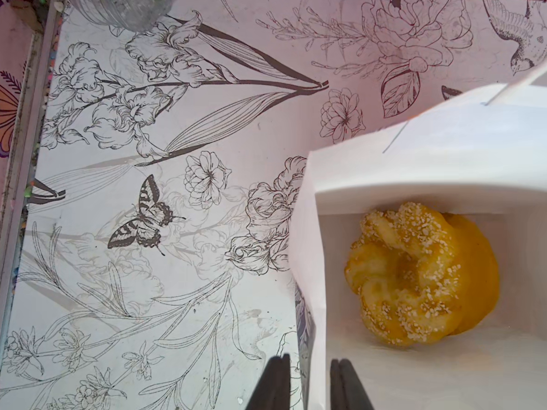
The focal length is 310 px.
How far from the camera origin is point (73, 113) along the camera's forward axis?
40.8cm

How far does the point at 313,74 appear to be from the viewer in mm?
377

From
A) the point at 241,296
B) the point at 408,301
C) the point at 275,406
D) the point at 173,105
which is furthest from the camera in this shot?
the point at 173,105

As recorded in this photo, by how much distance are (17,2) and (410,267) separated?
56.5cm

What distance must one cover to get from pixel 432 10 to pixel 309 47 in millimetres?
161

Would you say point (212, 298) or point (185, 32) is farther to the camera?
point (185, 32)

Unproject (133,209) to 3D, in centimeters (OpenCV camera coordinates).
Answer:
(-15.9, 0.5, 38.9)

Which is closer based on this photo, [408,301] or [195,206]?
[408,301]

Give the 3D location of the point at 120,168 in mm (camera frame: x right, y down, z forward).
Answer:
(-176, -40, 395)

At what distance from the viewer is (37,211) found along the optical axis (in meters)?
0.402

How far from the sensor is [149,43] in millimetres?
405

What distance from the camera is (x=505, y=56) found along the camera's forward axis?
34.9cm

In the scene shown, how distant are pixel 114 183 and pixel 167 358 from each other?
198 mm

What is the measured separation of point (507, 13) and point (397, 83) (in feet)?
0.546

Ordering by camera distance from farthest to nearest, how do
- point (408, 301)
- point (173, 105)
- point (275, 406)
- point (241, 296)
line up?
point (173, 105) > point (241, 296) > point (408, 301) > point (275, 406)

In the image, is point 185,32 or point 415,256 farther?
point 185,32

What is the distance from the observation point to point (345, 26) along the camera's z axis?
1.235 feet

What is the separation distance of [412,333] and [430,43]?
0.335m

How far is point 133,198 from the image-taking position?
0.390 m

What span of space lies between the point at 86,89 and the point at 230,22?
7.48 inches

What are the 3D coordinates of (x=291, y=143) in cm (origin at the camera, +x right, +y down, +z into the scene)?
(2.3, -6.9, 37.3)

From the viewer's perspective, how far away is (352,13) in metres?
0.376

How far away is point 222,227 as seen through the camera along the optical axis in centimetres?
37.4
